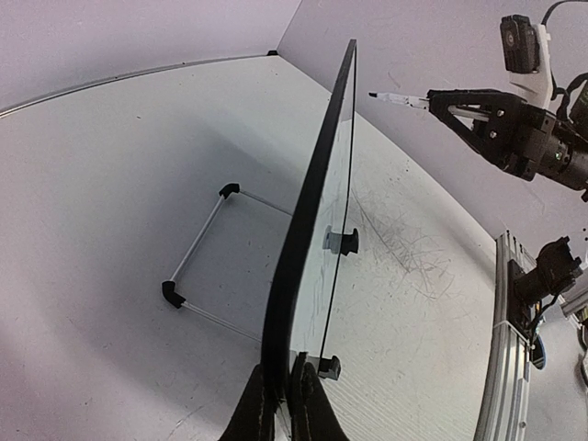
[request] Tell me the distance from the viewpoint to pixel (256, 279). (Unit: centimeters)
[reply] 30.6
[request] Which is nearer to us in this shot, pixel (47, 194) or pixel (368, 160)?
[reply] pixel (47, 194)
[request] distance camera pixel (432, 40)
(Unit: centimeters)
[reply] 56.3
